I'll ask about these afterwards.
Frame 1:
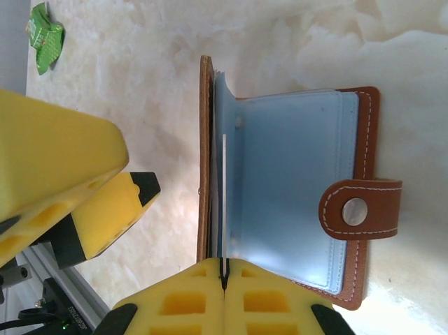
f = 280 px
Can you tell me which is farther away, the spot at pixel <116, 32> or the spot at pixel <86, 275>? the spot at pixel <86, 275>
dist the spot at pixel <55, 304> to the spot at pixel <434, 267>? Close to 0.409 meters.
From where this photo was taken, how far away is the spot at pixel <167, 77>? 0.217 meters from the camera.
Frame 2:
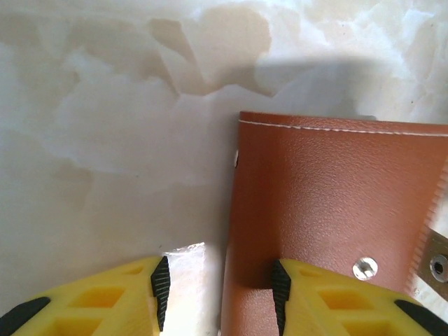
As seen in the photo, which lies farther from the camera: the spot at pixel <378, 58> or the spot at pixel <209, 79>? I'd go with the spot at pixel <378, 58>.
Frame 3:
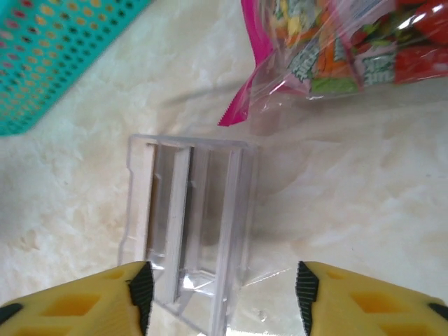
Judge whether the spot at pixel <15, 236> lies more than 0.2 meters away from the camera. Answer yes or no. yes
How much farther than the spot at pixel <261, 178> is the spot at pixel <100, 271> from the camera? The spot at pixel <100, 271> is 0.083 meters farther back.
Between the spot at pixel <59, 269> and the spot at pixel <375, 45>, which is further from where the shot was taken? It would be the spot at pixel <59, 269>.
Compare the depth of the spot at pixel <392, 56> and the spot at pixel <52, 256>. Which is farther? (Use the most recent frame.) It's the spot at pixel <52, 256>.
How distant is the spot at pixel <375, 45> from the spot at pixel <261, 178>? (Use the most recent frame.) roughly 0.102 meters
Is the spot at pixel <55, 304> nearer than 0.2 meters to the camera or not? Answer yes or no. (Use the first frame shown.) no
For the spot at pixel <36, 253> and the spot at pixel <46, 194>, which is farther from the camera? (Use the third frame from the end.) The spot at pixel <36, 253> is more distant.
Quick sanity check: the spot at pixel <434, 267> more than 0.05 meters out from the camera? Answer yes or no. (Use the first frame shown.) yes
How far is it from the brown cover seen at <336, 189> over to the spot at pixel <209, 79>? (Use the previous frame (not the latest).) Approximately 0.055 meters.
